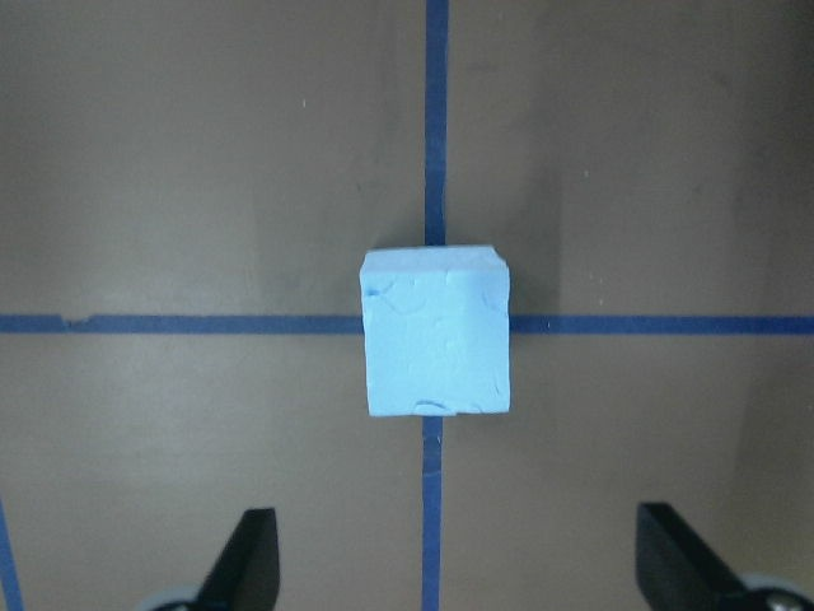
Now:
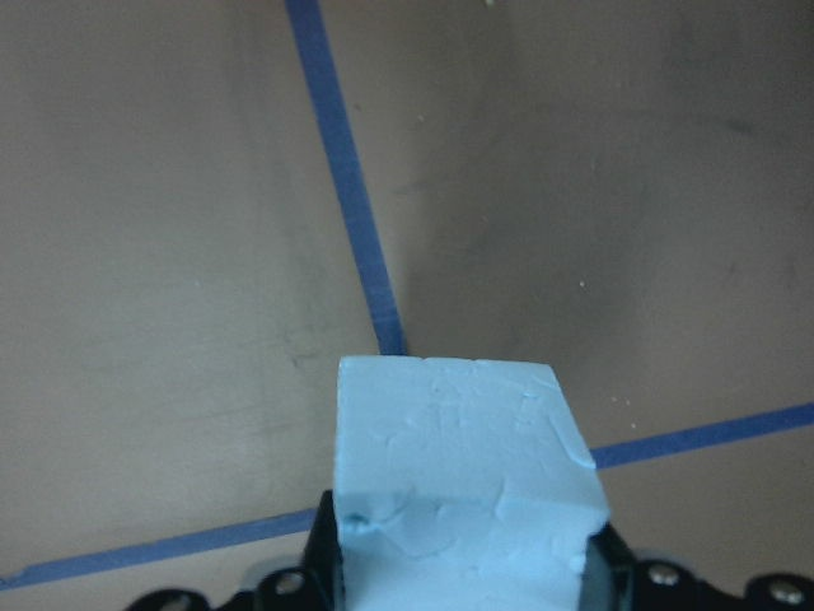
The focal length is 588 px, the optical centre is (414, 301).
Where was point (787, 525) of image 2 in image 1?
[702, 417]
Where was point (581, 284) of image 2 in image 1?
[586, 174]
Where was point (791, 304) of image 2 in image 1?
[735, 229]
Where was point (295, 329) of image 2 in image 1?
[366, 158]
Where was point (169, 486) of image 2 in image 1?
[231, 269]
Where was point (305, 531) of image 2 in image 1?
[327, 334]
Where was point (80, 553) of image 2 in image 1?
[141, 312]
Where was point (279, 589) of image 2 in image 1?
on the gripper
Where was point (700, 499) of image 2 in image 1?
[638, 378]
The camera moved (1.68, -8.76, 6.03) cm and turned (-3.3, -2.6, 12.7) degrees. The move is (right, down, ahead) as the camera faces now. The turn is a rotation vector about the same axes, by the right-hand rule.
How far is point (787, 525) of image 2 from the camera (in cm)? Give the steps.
Same point in image 1: (702, 417)
Lens distortion: small
With the camera's turn undone = (702, 417) rotated by (3.3, 2.6, -12.7) degrees = (749, 315)
Disparity in y = 315 - 525 = -210 px
Pixels from centre = 315 - 301 = 14 px
Depth = (focal length * move down - pixels from centre * move ahead) / disparity = (588 * (-8.76) - 14 * 6.03) / (-210) = (-5150.88 - 84.42) / (-210) = -5235.3 / (-210) = 24.9 cm
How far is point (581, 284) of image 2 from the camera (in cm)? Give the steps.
Same point in image 1: (586, 174)
Lens distortion: small
With the camera's turn undone = (586, 174) rotated by (3.3, 2.6, -12.7) degrees = (581, 97)
Disparity in y = 97 - 284 = -187 px
Pixels from centre = 97 - 301 = -204 px
Depth = (focal length * move down - pixels from centre * move ahead) / disparity = (588 * (-8.76) - (-204) * 6.03) / (-187) = (-5150.88 - (-1230.12)) / (-187) = -3920.76 / (-187) = 21.0 cm
